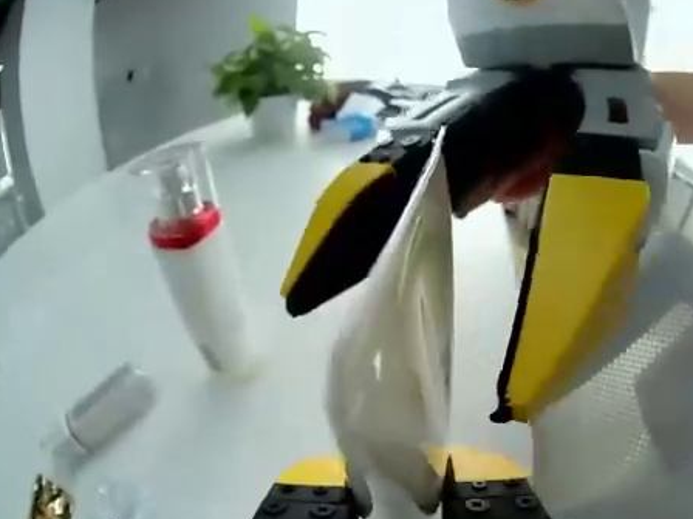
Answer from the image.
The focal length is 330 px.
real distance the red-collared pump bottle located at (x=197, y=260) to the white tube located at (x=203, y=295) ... 23 millimeters
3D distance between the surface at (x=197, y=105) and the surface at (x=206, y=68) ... 322 millimeters
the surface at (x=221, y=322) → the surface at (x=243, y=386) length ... 63 millimeters
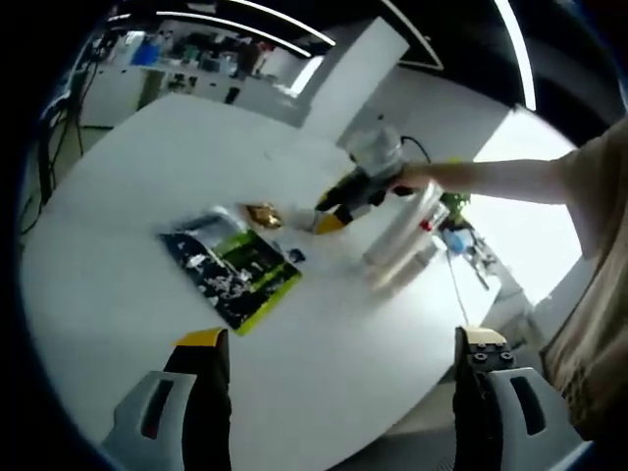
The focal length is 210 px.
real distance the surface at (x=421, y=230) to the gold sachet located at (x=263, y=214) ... 250 millimeters
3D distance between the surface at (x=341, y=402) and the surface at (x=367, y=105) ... 3734 millimeters
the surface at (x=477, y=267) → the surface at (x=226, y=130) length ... 1353 millimeters
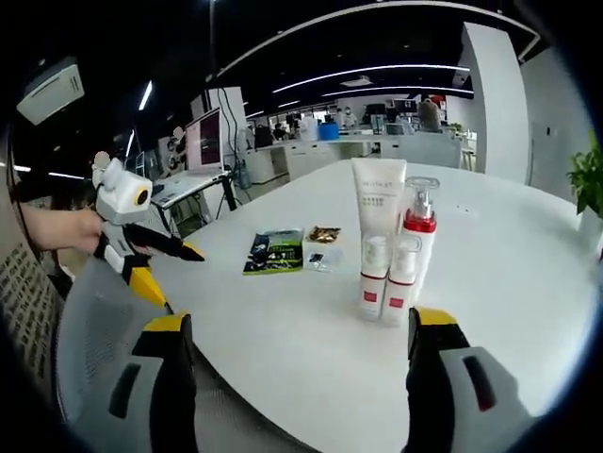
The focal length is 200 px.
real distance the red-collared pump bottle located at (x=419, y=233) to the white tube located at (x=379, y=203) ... 56 millimeters
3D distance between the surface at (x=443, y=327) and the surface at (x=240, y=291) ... 307 millimeters
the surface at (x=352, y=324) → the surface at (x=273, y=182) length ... 3674 millimeters
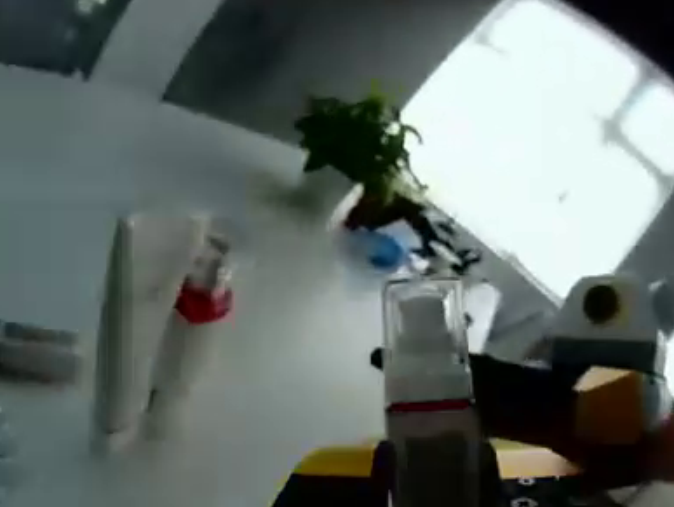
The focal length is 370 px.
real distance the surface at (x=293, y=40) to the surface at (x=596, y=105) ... 2209 millimeters
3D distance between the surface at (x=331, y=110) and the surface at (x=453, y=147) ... 1468 millimeters
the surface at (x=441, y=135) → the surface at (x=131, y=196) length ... 2075 millimeters
